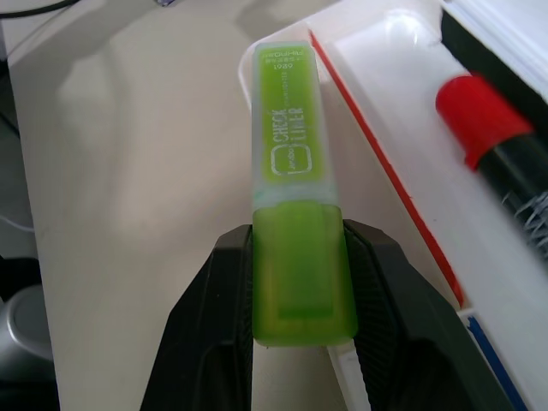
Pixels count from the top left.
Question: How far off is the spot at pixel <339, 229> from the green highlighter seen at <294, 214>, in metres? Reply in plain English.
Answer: A string stretched from the green highlighter seen at <294, 214> to the spot at pixel <339, 229> would measure 0.012 m.

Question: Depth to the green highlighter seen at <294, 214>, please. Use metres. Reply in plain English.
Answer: The distance between the lens and the green highlighter seen at <294, 214> is 0.089 m.

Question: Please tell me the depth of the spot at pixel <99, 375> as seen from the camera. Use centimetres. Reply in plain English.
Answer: The range from the camera to the spot at pixel <99, 375> is 13.0 cm.

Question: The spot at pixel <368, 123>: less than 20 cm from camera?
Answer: yes

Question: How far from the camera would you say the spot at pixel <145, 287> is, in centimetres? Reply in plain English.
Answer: The spot at pixel <145, 287> lies at roughly 14.1 cm from the camera.

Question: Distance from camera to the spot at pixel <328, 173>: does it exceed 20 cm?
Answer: no

